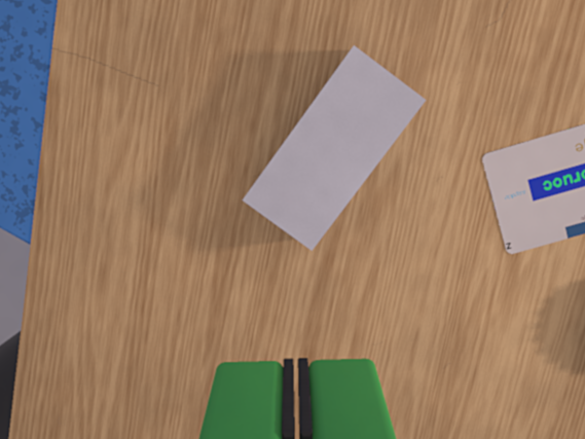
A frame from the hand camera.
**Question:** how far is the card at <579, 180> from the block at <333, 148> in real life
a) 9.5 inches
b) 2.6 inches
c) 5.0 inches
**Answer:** c) 5.0 inches

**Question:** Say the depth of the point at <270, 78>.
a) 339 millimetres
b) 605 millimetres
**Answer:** a) 339 millimetres

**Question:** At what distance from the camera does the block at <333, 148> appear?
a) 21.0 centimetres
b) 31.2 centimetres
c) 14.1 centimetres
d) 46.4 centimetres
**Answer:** b) 31.2 centimetres

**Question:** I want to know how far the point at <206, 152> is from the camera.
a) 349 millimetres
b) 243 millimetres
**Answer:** a) 349 millimetres

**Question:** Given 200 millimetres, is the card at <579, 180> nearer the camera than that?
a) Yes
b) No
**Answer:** b) No

